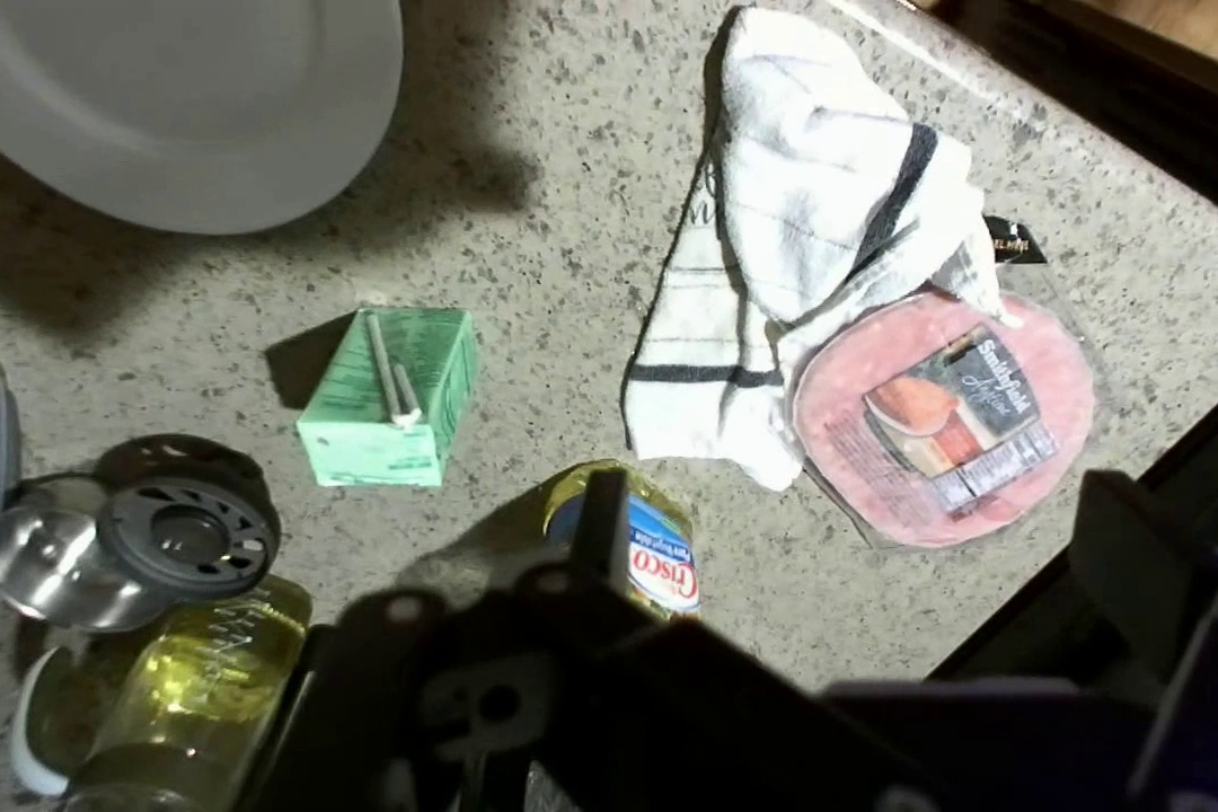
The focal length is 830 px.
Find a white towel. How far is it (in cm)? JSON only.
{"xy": [823, 169], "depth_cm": 40.0}
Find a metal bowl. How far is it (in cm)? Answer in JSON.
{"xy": [62, 554], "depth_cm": 51.8}
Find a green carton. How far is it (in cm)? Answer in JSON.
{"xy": [388, 394], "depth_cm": 40.9}
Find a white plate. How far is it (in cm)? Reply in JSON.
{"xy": [192, 123], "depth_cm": 40.6}
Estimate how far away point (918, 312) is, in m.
0.464
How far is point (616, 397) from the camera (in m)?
0.525
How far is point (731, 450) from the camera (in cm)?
53.4
